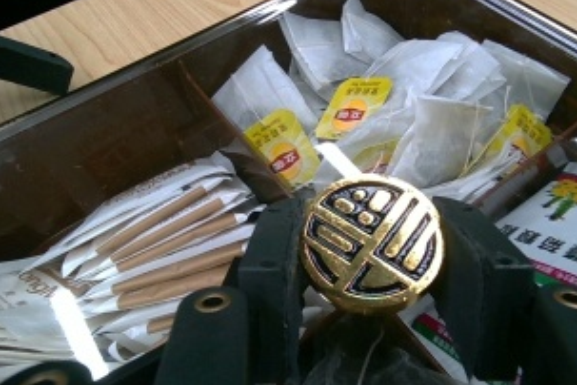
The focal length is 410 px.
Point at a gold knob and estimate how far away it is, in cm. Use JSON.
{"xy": [370, 244], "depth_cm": 8.0}
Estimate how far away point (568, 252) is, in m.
0.13
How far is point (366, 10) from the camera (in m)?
0.21
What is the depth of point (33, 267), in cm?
14.5
